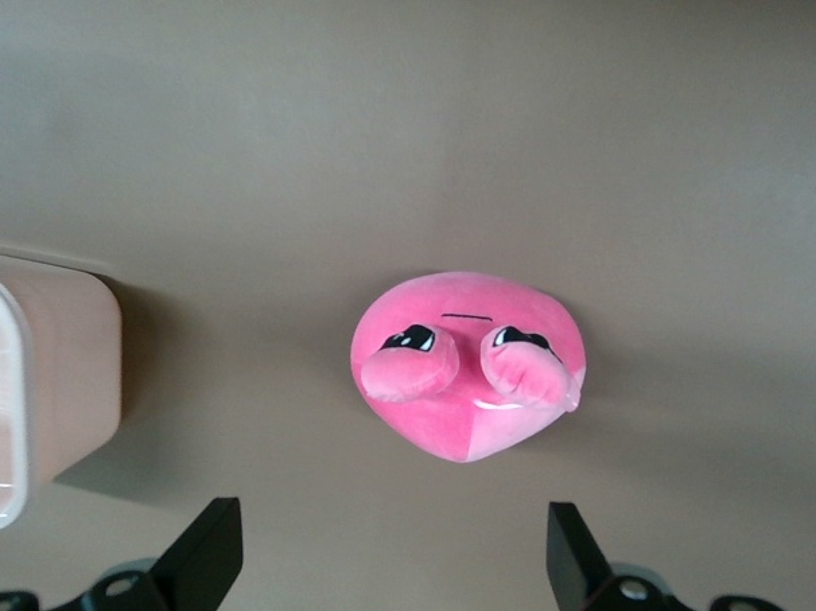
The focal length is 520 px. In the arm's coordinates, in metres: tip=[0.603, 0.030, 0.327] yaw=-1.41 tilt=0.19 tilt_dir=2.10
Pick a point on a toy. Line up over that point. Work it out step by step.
Toy: at (465, 364)
Spot straight below the gripper: (462, 370)
Gap right in the picture ≈ 0.002 m
Gap up in the picture ≈ 0.004 m
Picture right, in the arm's axes = (cos(yaw), sin(yaw)) = (cos(-1.41), sin(-1.41)) = (0.160, -0.987)
Picture up, in the arm's axes = (-sin(yaw), cos(yaw)) = (0.987, 0.160)
Move = gap right × picture right + gap up × picture up = 0.002 × (0.160, -0.987) + 0.004 × (0.987, 0.160) = (0.004, -0.001) m
Goal = tip + move = (0.603, 0.030) + (0.004, -0.001) = (0.607, 0.029) m
Distance to move = √(0.004² + (-0.001)²) = 0.004 m
Already lined up (within 0.02 m)? 0.004 < 0.02, so yes
